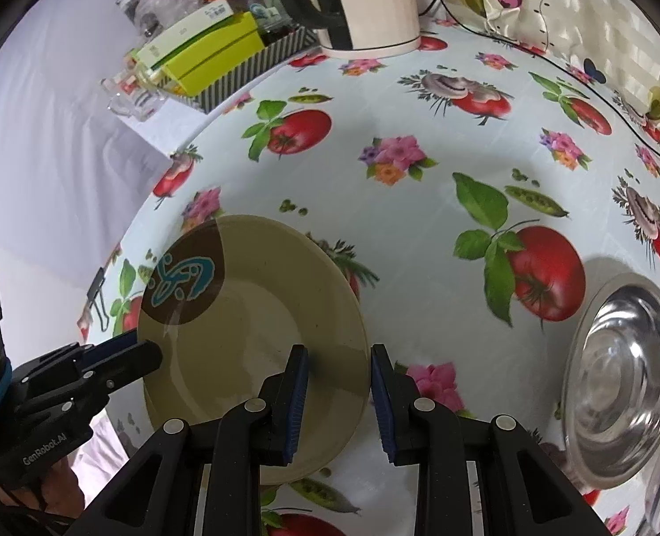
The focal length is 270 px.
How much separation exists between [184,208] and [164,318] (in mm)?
145

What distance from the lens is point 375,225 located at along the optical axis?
18.2 centimetres

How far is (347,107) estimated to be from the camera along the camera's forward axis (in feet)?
0.777

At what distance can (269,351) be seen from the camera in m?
0.135

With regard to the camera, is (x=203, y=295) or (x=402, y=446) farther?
(x=203, y=295)

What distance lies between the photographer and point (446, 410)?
0.226 ft

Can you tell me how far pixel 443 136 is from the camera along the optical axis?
196mm

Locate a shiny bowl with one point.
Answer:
[623,380]

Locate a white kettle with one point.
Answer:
(371,17)

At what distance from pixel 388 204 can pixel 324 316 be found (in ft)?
0.334

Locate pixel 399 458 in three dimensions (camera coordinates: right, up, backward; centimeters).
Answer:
(2.0, -5.4, -6.1)

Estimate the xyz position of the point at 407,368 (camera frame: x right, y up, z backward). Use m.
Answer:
(0.045, -0.057, -0.144)

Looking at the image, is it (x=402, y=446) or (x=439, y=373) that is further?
(x=439, y=373)

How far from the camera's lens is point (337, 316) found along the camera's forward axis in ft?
0.392

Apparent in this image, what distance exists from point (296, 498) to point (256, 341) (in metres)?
0.112

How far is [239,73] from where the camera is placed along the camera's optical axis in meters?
0.304

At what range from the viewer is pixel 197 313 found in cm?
14.9

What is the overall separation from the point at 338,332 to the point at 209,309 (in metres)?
0.081

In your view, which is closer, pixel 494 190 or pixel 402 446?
pixel 402 446
